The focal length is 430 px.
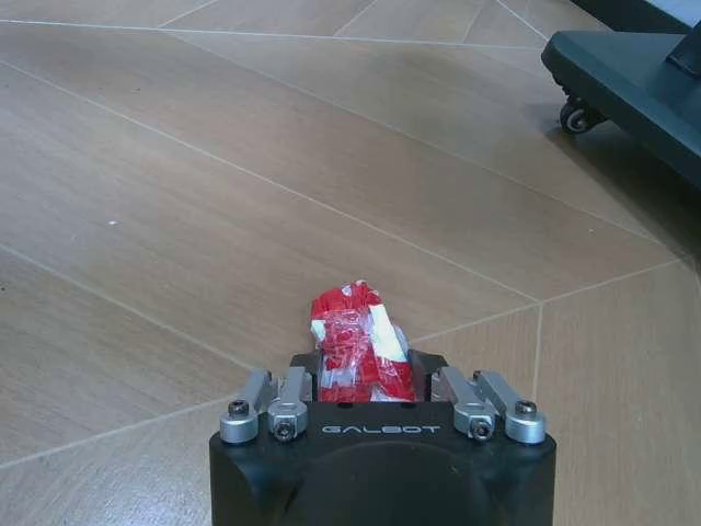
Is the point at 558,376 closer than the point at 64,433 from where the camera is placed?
No

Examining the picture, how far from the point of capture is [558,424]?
0.251 metres

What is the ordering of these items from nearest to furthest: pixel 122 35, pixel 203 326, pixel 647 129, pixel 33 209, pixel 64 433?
pixel 64 433
pixel 203 326
pixel 33 209
pixel 647 129
pixel 122 35

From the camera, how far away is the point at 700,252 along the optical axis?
1.299 ft

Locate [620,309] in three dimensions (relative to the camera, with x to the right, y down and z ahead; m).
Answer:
(0.211, 0.033, 0.326)

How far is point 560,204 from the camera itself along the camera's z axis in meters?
0.398

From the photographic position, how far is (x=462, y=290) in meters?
0.302

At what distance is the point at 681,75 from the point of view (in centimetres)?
44.0

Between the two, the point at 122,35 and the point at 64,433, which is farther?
the point at 122,35

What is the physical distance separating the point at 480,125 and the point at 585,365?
0.925 feet

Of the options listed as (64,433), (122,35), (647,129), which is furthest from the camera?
(122,35)

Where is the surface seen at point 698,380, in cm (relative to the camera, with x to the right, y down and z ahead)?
(24.7, 8.0, 29.7)

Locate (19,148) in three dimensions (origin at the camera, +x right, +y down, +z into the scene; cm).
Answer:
(-22.7, -8.2, 29.6)

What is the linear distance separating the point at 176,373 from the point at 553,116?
507 mm

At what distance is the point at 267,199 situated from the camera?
0.318 metres

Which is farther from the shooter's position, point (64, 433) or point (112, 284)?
point (112, 284)

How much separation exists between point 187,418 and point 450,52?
557 mm

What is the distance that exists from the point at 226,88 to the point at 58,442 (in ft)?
1.058

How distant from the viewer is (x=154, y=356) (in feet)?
0.740

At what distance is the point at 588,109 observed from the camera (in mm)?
468

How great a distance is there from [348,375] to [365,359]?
0.011m

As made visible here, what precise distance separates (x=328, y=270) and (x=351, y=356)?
0.305 feet

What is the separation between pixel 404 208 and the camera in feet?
1.134
